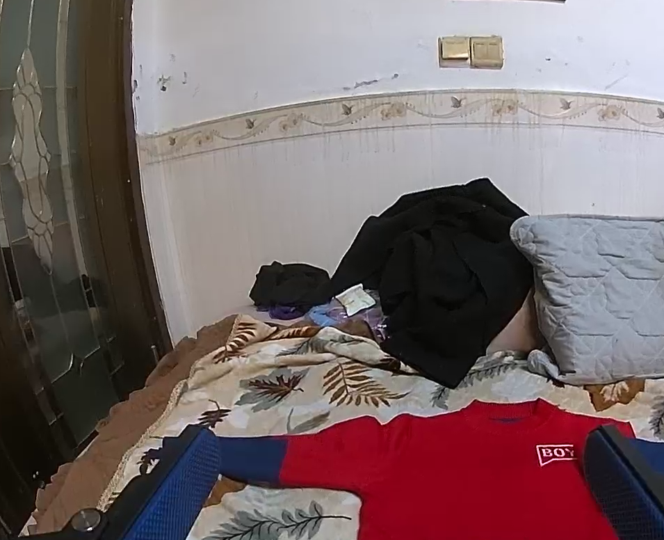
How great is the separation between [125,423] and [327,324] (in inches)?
19.44

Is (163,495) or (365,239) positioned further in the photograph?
(365,239)

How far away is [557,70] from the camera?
949mm

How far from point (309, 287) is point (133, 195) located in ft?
2.17

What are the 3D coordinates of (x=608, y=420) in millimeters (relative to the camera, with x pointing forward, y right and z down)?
(561, 447, 245)

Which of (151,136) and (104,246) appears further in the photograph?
(151,136)

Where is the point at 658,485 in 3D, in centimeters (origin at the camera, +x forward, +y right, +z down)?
(6.1, 6.7, 4.4)

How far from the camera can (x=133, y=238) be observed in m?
1.29

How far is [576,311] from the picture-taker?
2.282 feet

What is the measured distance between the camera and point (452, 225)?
100.6cm

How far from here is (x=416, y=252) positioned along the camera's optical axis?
938 millimetres

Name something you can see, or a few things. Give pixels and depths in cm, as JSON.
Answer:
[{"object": "red-and-navy sweater", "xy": [471, 528], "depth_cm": 41.5}]

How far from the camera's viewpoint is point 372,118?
3.705 feet

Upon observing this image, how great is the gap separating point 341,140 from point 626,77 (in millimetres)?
838

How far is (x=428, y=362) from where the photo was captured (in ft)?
2.63

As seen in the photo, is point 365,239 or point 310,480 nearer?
point 310,480

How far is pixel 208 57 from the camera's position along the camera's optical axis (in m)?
1.21

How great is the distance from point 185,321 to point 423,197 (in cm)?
94.8
